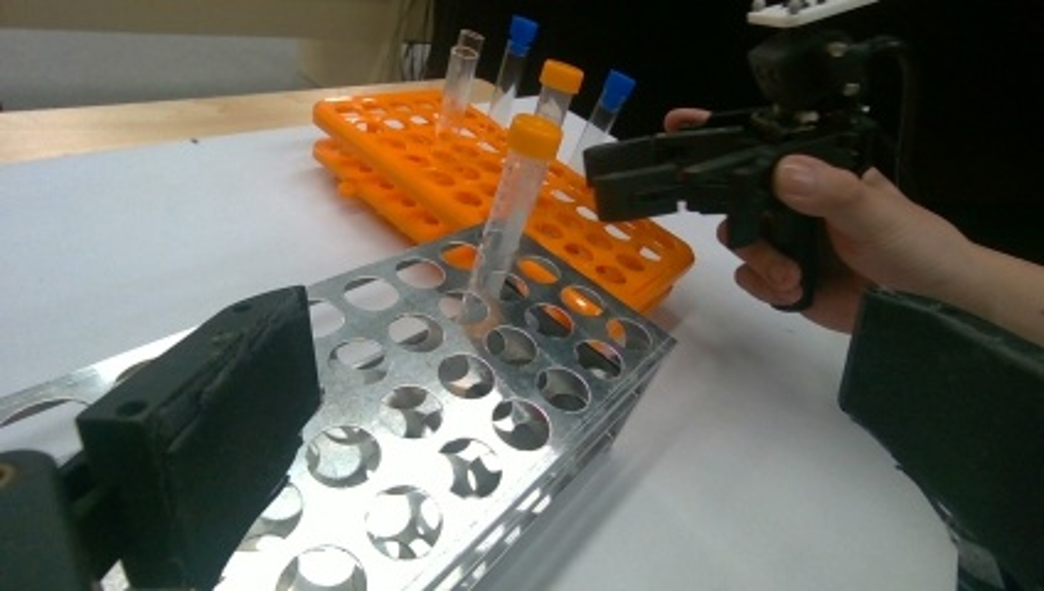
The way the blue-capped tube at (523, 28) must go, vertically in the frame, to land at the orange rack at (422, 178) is down.
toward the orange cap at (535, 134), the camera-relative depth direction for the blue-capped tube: closer
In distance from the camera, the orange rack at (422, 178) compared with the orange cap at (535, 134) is farther.
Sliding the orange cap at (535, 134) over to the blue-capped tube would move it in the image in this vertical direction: up.
